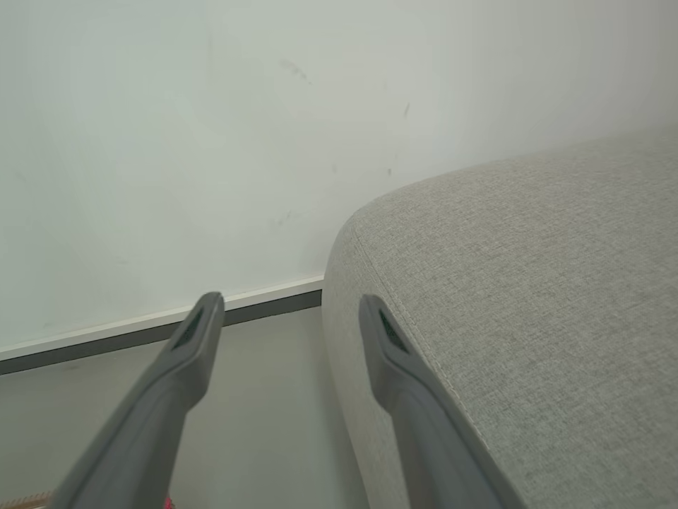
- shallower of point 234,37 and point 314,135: point 234,37
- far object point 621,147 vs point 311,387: point 311,387
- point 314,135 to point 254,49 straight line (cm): 13.9
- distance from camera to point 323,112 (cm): 52.4
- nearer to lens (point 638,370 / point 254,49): point 638,370
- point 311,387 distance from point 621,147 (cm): 48.8
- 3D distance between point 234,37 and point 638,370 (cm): 51.3
